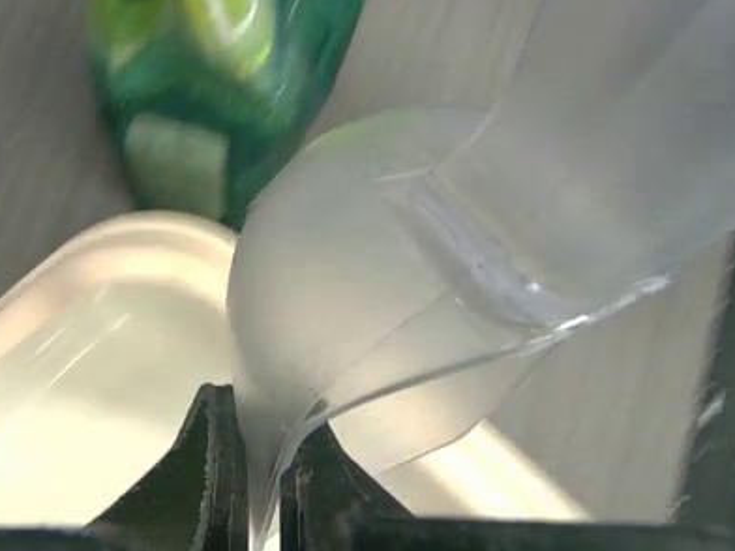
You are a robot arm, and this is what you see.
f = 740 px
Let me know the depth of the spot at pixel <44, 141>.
41.3 centimetres.
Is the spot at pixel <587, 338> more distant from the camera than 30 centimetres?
Yes.
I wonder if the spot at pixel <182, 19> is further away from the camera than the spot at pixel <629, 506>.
No.
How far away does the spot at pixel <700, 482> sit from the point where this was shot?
45.7 centimetres.
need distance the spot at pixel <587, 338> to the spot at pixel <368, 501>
39.7 centimetres.
